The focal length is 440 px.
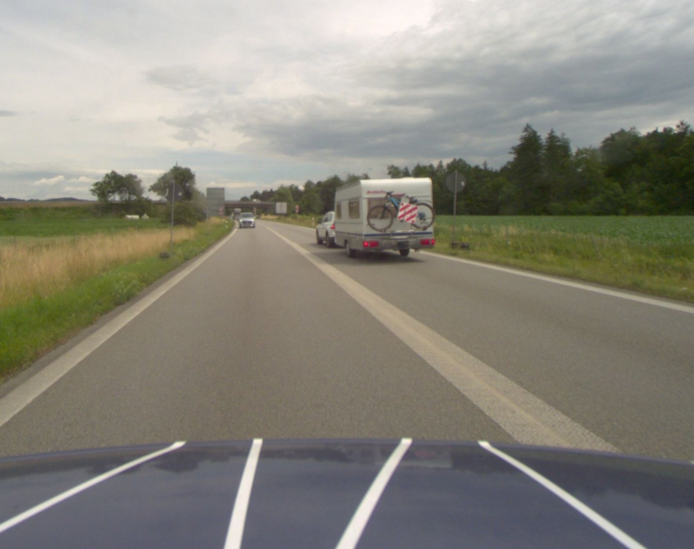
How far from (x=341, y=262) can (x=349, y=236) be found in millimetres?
882

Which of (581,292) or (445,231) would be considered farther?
(445,231)

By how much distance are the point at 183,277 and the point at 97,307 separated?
4406 millimetres

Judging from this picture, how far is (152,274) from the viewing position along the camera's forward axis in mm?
11884

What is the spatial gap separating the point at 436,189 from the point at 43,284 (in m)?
9.86

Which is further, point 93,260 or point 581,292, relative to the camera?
point 93,260

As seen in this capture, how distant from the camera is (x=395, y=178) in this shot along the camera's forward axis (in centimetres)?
1114

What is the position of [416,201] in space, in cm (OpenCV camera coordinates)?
(153, -170, 1059)

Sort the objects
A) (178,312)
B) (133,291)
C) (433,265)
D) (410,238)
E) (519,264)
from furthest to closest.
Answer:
(519,264), (433,265), (410,238), (133,291), (178,312)

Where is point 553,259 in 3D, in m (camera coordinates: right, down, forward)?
(6.85, -0.63, 16.87)

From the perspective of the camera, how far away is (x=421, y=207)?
10.7 metres

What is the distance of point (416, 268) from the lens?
44.1ft

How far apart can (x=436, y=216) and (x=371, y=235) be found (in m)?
1.96

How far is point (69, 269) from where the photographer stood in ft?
41.2

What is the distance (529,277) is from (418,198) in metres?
3.24

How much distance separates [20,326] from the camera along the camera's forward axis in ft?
19.0

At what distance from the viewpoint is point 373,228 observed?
11.8 meters

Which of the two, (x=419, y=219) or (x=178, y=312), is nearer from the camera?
(x=178, y=312)

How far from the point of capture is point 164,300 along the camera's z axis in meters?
8.48

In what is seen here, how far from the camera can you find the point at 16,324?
5.71 metres

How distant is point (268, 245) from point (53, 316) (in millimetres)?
16717

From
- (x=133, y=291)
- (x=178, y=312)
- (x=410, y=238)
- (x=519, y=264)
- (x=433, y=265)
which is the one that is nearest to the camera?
(x=178, y=312)

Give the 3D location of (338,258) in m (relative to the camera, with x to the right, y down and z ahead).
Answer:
(-0.38, -0.62, 16.28)
